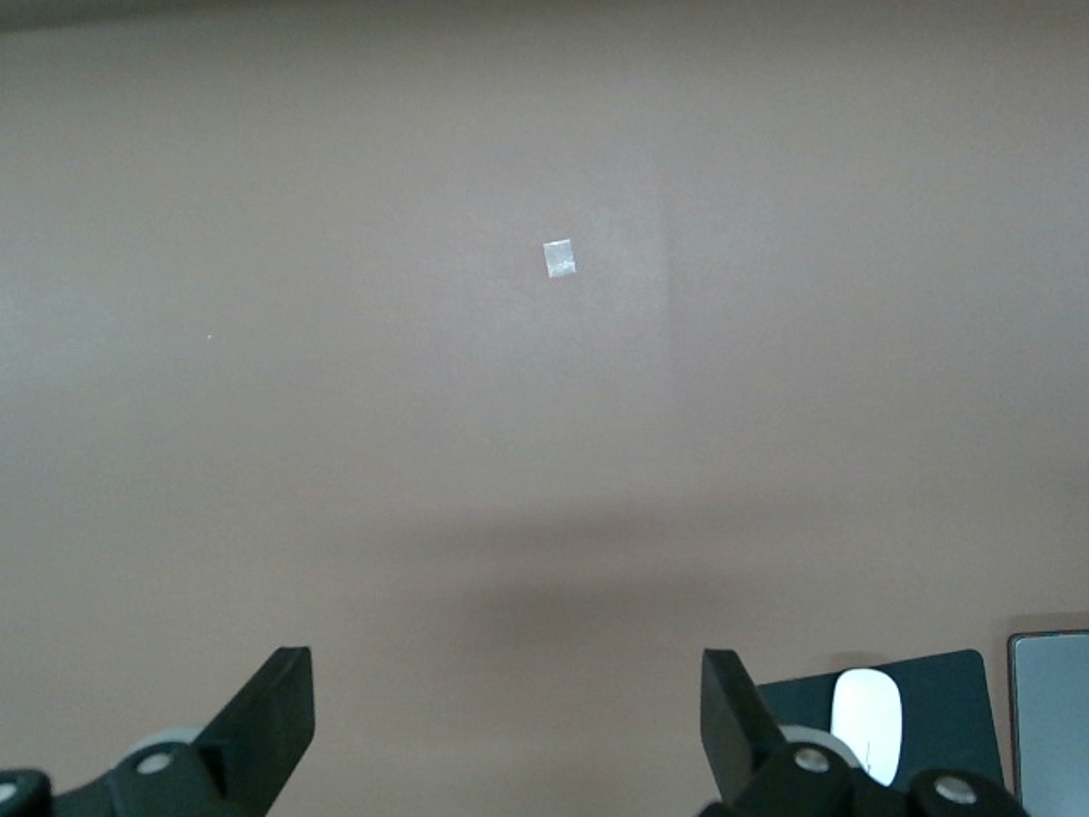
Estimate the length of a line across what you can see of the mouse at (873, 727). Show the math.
True size: about 6.2 cm
Endpoints: (831, 727), (902, 727)
Size in the image = 902 - 831 = 71 px
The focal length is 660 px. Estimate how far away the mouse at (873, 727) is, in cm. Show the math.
Depth = focal length * true size / size in the image = 660 * 6.2 / 71 = 57.6 cm
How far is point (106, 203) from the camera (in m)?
0.591
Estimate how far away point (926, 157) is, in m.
0.548
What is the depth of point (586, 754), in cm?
60.3
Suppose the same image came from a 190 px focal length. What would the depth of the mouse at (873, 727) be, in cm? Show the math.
Depth = focal length * true size / size in the image = 190 * 6.2 / 71 = 16.6 cm
